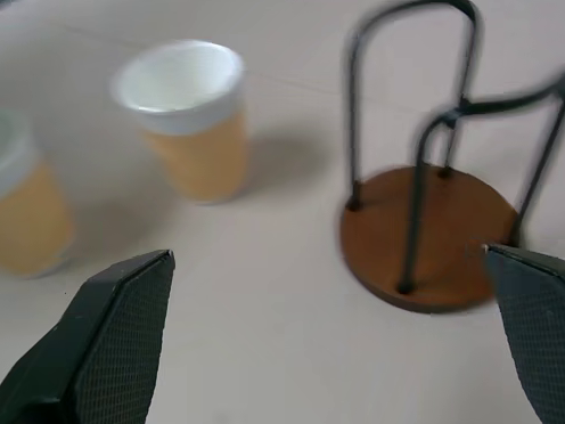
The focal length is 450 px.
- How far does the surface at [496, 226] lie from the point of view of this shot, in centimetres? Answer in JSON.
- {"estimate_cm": 26.3}
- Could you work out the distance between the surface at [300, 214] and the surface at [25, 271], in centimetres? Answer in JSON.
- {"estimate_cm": 17.8}
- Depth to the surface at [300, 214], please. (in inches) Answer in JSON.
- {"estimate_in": 11.8}
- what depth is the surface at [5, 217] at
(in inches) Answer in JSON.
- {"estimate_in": 9.8}
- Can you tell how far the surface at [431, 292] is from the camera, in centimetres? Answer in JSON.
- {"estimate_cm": 24.0}
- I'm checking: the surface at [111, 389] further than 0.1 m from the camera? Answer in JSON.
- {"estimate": false}
